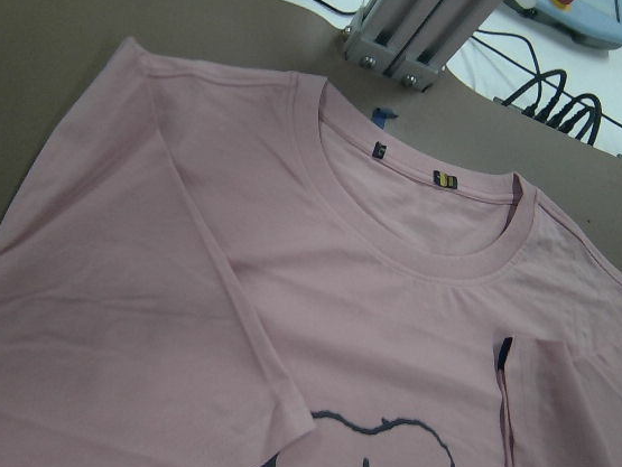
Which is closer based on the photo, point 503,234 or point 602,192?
point 503,234

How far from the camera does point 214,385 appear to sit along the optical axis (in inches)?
9.73

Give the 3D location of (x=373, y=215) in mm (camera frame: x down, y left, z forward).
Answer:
(-11, -39, 323)

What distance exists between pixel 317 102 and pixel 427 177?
0.292ft

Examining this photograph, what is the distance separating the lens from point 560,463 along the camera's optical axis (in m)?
0.303

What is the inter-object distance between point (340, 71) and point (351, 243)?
0.420 ft

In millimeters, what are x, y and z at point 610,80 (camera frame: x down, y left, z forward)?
(-202, -394, 688)

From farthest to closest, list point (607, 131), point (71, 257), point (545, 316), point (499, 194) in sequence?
point (607, 131) → point (499, 194) → point (545, 316) → point (71, 257)

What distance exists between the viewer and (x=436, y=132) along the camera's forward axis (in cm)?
37.3

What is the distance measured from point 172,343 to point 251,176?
10.6 centimetres

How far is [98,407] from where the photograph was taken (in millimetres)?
225

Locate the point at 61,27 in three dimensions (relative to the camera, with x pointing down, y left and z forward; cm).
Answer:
(-11.6, 14.0, 29.5)

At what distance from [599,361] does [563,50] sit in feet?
1.559

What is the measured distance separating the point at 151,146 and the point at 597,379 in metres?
0.315

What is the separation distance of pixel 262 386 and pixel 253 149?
0.137 meters

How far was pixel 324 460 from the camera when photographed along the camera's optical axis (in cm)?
25.3

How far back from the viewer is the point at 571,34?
694 mm

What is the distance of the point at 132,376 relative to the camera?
235 millimetres

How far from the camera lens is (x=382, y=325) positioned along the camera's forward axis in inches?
11.61

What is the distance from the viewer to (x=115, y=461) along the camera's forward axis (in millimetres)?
219

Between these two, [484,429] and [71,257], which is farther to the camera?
[484,429]

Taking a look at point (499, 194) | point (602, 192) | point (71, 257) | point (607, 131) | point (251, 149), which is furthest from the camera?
point (607, 131)

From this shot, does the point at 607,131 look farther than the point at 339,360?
Yes
